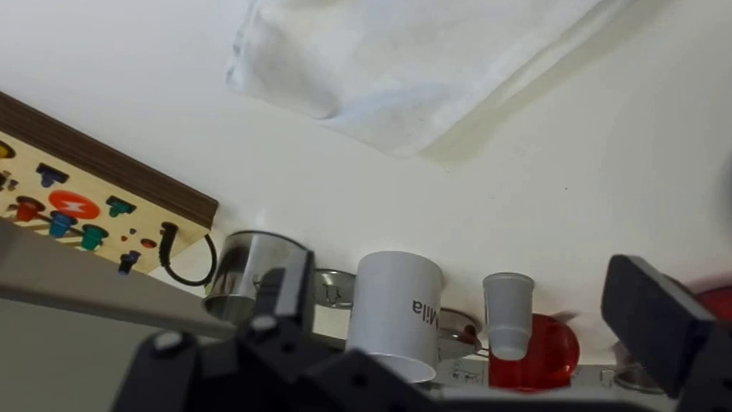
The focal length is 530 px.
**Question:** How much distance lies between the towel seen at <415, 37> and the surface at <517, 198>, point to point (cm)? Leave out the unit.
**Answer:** 17.0

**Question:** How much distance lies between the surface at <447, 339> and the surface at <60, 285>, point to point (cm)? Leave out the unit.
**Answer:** 139.6

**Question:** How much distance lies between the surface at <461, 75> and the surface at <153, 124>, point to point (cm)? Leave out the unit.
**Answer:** 22.3

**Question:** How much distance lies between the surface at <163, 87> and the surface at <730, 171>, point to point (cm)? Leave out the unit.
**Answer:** 37.6

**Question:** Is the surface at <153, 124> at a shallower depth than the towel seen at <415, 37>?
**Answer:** No

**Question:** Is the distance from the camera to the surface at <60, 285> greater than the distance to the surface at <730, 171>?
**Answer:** Yes

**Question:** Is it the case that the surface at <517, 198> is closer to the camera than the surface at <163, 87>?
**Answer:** No

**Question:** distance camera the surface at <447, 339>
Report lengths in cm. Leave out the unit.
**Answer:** 57.6

